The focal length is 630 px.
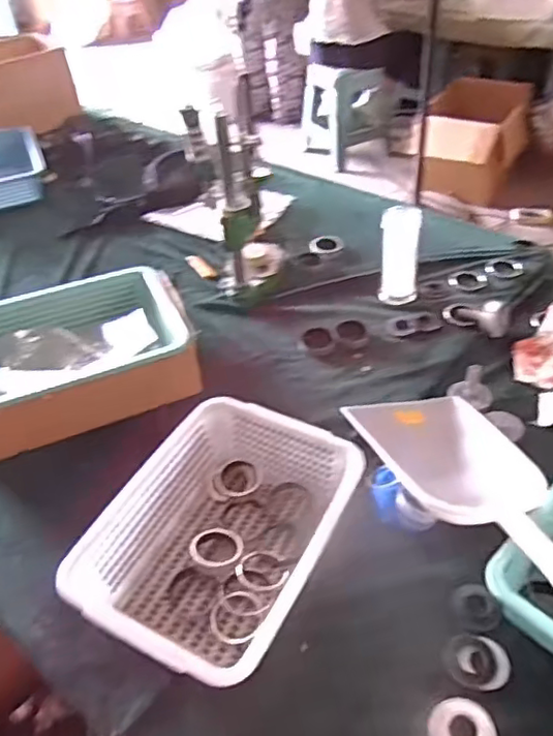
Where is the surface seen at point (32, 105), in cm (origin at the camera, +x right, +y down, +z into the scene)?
(-71.6, -77.1, 184.5)

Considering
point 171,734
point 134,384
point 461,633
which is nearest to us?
point 171,734

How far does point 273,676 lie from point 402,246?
29.55 inches

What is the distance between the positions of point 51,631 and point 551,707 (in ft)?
1.96

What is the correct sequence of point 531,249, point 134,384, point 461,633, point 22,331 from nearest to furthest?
point 461,633 < point 134,384 < point 22,331 < point 531,249

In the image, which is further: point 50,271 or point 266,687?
point 50,271

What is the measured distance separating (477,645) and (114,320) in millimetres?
731

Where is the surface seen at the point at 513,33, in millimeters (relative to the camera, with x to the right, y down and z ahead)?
(915, -1292, 2362)

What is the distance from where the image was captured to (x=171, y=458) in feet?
2.86

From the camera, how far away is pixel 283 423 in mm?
893

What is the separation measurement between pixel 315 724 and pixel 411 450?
0.36 metres

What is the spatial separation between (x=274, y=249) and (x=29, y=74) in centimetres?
105.9

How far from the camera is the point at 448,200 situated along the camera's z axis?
2495 millimetres

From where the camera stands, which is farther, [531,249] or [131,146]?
[131,146]

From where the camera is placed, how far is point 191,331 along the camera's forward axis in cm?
102.0

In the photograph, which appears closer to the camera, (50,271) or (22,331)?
(22,331)

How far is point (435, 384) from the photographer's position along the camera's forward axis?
1090mm

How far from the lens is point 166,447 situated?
0.87 m

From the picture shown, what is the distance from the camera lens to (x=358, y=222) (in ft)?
4.65

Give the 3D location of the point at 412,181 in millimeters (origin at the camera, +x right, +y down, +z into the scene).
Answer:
(579, -791, 2622)

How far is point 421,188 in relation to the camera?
97.81 inches

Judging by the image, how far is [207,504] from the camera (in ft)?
2.99

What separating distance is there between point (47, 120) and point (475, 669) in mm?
1835
